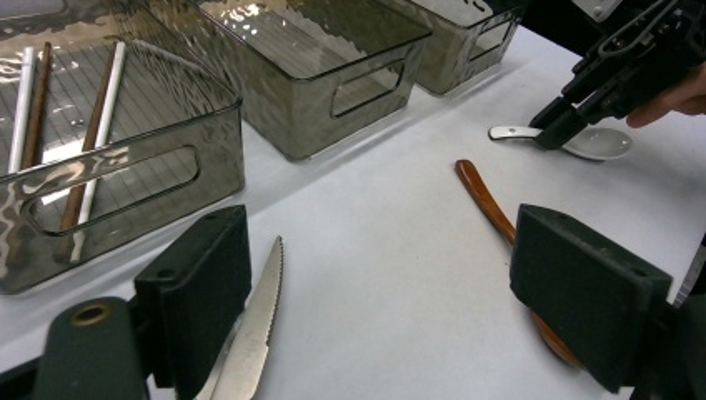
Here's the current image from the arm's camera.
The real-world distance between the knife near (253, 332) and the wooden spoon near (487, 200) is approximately 200 mm.
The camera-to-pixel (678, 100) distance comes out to 284 mm.
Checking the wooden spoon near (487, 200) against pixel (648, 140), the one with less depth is the wooden spoon near (487, 200).
